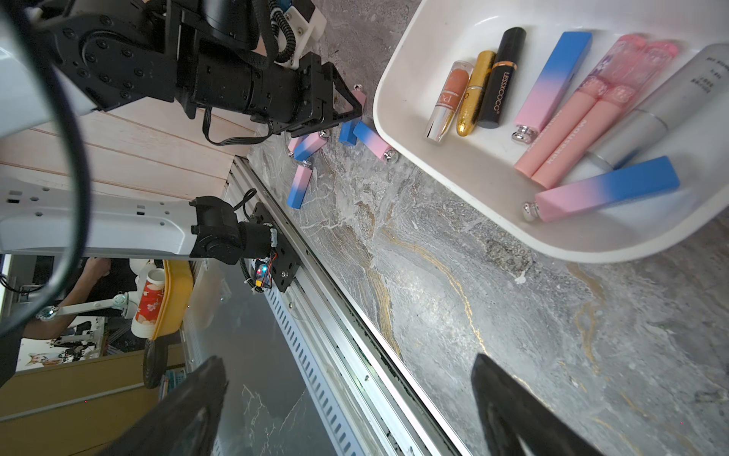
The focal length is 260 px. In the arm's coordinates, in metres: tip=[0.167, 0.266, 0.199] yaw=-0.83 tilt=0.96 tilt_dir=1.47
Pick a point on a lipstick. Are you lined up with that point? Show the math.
Lipstick: at (515, 35)
Spot straight below the gripper: (498, 319)
Offset right in the image ~ 0.041 m
Offset up in the image ~ 0.235 m
Image right, in the arm's axes = (cos(yaw), sin(yaw)) = (cos(-0.83), sin(-0.83)) = (0.675, -0.738)
Image up, in the arm's axes = (-sin(yaw), cos(yaw)) = (0.738, 0.675)
Move = offset right * image right + offset up * image up = 0.041 * (0.675, -0.738) + 0.235 * (0.738, 0.675) = (0.201, 0.128) m
Target = tip + move = (0.167, 0.266) + (0.201, 0.128) = (0.368, 0.394) m
Length of the move = sqrt(0.201**2 + 0.128**2) = 0.238 m
Lined up (within 0.02 m)? 0.238 >= 0.02, so no
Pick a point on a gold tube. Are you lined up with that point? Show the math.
Gold tube: at (484, 64)
Spot straight below the gripper: (498, 319)
Offset right in the image ~ 0.014 m (measured parallel to the ground, though from here the point appears left of the landing spot)
Offset up in the image ~ 0.223 m
Image right, in the arm's axes = (cos(yaw), sin(yaw)) = (cos(-0.83), sin(-0.83)) = (0.675, -0.738)
Image up, in the arm's axes = (-sin(yaw), cos(yaw)) = (0.738, 0.675)
Move = offset right * image right + offset up * image up = 0.014 * (0.675, -0.738) + 0.223 * (0.738, 0.675) = (0.174, 0.140) m
Target = tip + move = (0.167, 0.266) + (0.174, 0.140) = (0.341, 0.406) m
Length of the move = sqrt(0.174**2 + 0.140**2) = 0.223 m
Lined up (within 0.02 m)? 0.223 >= 0.02, so no
